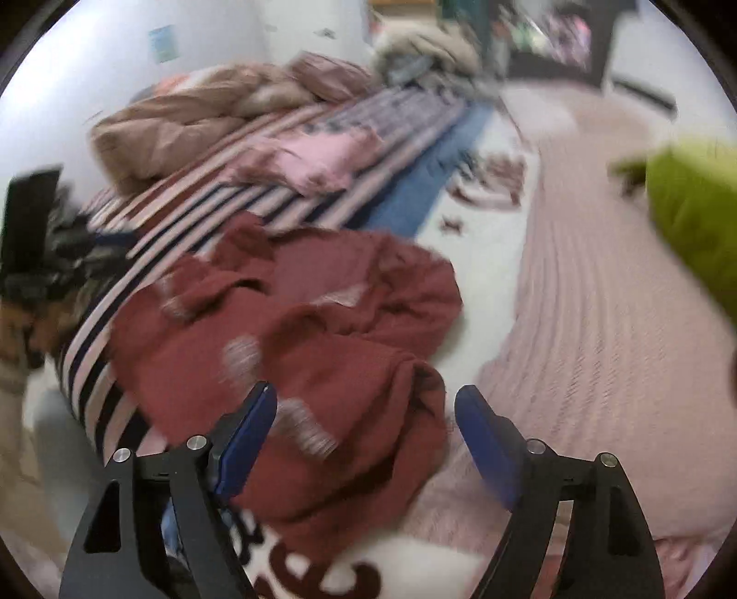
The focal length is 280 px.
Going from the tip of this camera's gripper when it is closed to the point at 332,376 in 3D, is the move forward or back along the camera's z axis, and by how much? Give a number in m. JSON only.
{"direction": "forward", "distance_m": 0.029}

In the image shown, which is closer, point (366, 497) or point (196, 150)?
point (366, 497)

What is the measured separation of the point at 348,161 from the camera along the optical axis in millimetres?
409

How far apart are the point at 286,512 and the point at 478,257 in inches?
11.08

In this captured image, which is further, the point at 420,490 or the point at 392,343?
the point at 392,343

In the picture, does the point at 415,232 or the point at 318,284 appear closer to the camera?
the point at 318,284

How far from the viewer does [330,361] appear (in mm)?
165

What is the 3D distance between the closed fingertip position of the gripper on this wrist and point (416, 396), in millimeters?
51

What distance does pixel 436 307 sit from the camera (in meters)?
0.214

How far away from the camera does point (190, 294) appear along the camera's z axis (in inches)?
8.94

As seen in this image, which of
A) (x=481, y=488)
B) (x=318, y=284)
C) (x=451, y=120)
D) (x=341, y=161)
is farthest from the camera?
(x=451, y=120)

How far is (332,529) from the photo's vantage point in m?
0.134

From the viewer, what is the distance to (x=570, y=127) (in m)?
0.394

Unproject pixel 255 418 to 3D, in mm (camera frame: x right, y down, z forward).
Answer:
(-36, 36, 86)

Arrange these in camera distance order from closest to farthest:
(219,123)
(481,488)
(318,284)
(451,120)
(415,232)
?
(481,488), (318,284), (415,232), (451,120), (219,123)

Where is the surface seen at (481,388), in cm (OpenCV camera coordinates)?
(8.1, 5.2, 17.8)

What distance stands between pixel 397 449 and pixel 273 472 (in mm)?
75

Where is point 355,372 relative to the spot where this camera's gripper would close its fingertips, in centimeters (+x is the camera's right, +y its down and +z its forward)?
(-0.5, -0.3, 2.8)

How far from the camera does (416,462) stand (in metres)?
0.148

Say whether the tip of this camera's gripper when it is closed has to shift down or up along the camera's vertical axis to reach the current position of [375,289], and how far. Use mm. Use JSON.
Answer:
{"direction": "up", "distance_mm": 55}

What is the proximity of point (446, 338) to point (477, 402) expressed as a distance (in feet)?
0.445

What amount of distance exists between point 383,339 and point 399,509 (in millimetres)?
124

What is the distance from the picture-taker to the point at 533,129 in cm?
46.8

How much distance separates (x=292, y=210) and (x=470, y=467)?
36.8 cm

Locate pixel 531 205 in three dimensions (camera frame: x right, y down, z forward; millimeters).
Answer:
(231, -146, 319)

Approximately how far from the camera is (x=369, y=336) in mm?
219

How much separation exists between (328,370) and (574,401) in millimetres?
142
